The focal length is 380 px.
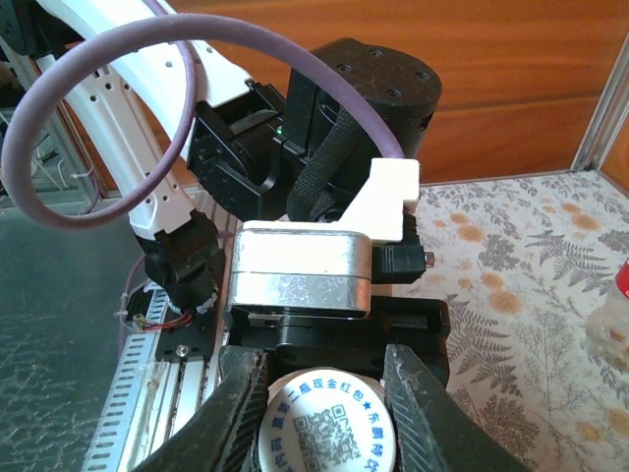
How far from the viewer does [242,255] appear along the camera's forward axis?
0.367 ft

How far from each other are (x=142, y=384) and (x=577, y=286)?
1.947ft

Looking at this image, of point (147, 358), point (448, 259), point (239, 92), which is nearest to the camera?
point (239, 92)

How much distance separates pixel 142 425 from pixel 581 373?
503 millimetres

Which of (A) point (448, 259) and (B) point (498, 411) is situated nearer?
(B) point (498, 411)

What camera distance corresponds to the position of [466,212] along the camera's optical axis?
0.678 metres

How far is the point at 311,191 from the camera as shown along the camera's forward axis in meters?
0.200

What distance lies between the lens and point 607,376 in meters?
0.435

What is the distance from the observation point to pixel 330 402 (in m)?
0.081

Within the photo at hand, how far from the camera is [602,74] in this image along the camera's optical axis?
0.705 m

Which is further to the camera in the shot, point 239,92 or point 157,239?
point 157,239

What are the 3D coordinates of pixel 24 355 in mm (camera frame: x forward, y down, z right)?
(494, 151, -381)

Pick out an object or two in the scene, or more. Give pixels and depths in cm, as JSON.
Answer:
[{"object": "white bottle cap", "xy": [329, 431], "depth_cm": 7.9}]

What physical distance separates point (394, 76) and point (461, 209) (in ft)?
1.832

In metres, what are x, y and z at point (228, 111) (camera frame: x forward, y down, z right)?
(0.252, -0.084, -0.058)

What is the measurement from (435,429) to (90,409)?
1.620 ft

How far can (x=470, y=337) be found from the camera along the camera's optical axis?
484mm

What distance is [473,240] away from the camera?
0.622 meters
